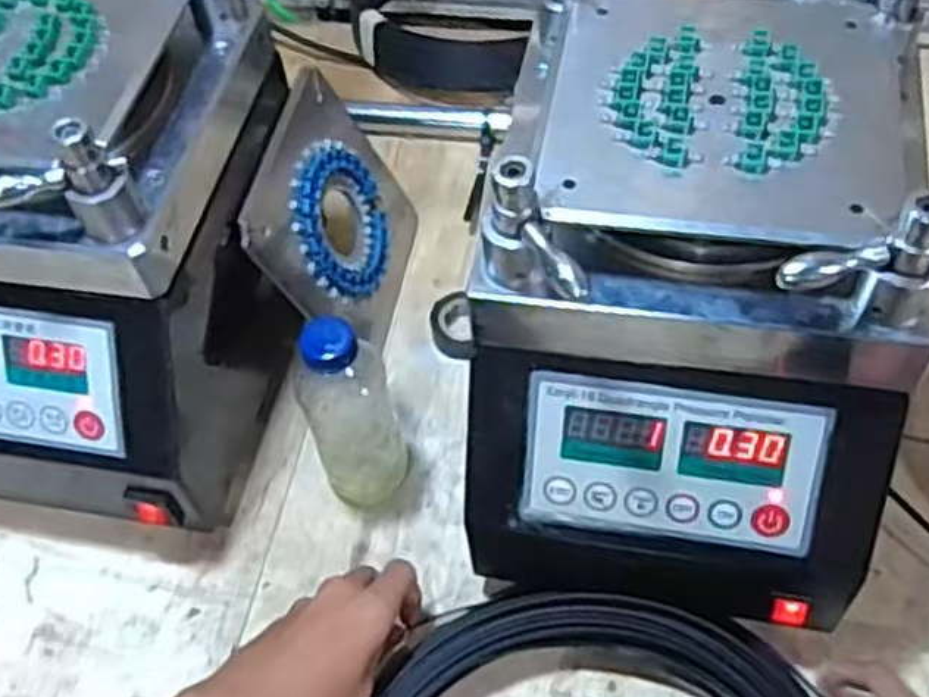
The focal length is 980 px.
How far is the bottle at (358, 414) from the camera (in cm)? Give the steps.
Endpoints: (317, 317), (383, 510)
Actual size ≈ 13.1 cm
Apparent size = √((383 − 317)² + (510 − 317)²) = 204 px
Depth = focal length × actual size / apparent size = 980 × 13.1 / 204 = 62.9 cm
